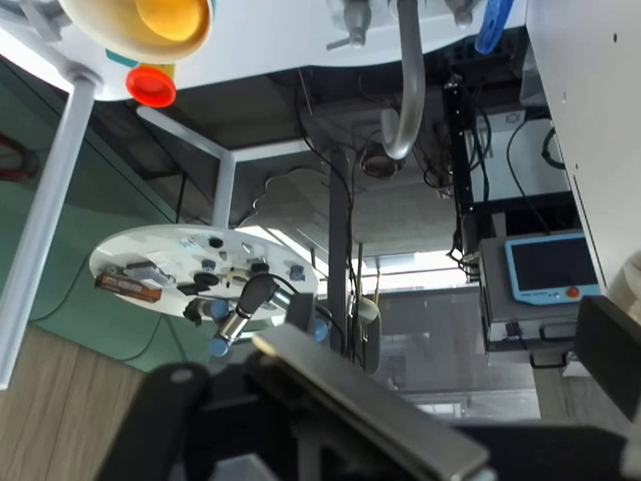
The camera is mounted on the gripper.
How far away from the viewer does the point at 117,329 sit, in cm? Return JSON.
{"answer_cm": 296}

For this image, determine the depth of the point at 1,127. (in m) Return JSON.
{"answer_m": 1.83}

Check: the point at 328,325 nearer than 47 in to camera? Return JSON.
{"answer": false}

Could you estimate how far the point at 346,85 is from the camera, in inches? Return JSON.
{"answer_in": 85}

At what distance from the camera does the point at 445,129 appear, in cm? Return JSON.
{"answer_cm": 222}

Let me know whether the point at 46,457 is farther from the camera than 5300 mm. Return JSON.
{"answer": false}

